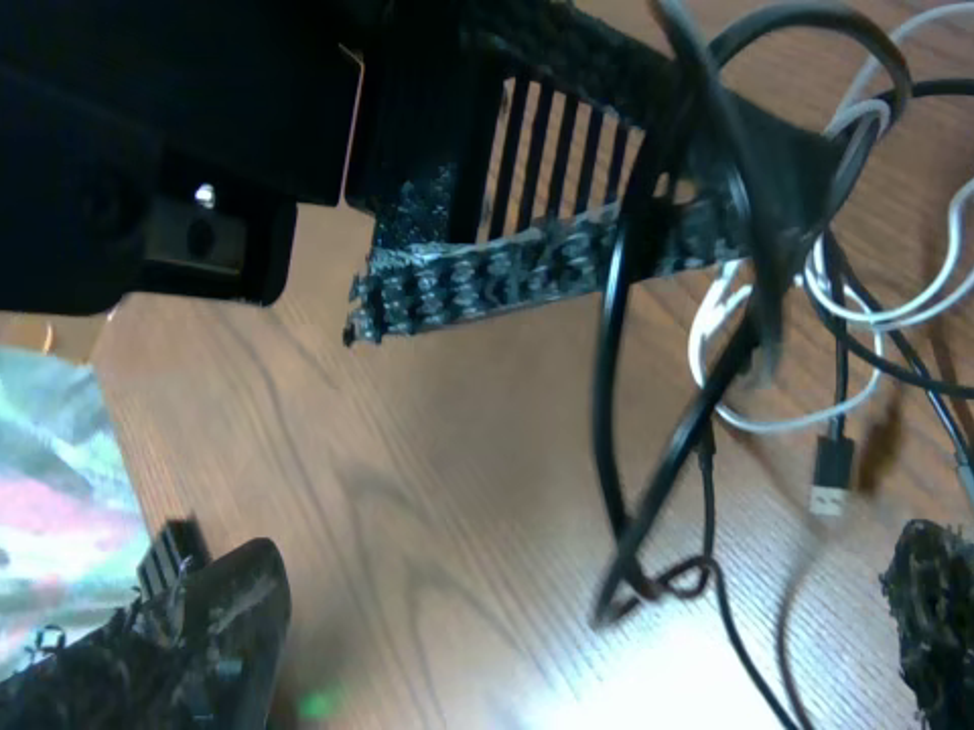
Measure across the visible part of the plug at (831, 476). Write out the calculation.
Real size ≈ 3.5 cm
Edge pixels: (827, 516), (836, 438)
Size in pixels = √((836 − 827)² + (516 − 438)²) = 79 px
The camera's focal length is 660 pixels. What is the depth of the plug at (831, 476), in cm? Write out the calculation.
Distance = focal length × real size ÷ size in pixels = 660 × 3.5 ÷ 79 = 29.2 cm
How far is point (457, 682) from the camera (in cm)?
38.6
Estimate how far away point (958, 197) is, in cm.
29.1
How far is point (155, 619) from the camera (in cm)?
7.2
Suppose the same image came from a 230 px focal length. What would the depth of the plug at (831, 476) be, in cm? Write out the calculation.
Distance = focal length × real size ÷ size in pixels = 230 × 3.5 ÷ 79 = 10.2 cm
